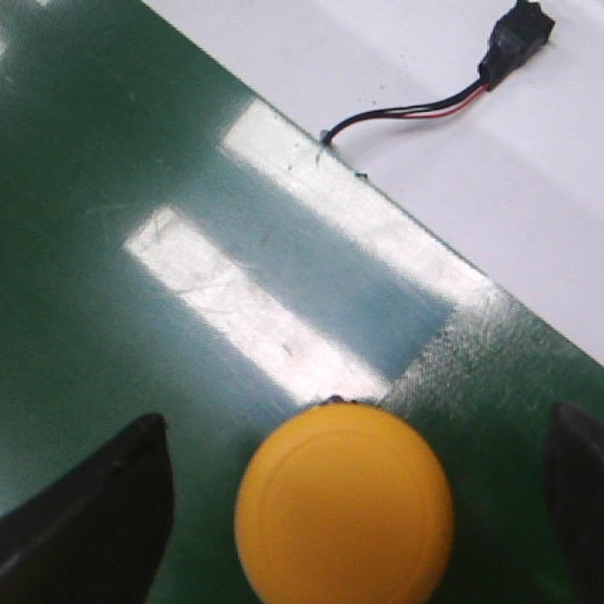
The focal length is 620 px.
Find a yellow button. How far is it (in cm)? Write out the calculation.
Position in the image: (345, 510)
Opposite edges: (237, 503), (451, 503)
Size in the image = 451 − 237 = 214 px
Physical size ≈ 4.0 cm
Depth = focal length × physical size ÷ size in the image = 620 × 4.0 ÷ 214 = 11.6 cm
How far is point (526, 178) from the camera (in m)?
0.273
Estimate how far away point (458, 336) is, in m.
0.186
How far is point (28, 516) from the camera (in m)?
0.081
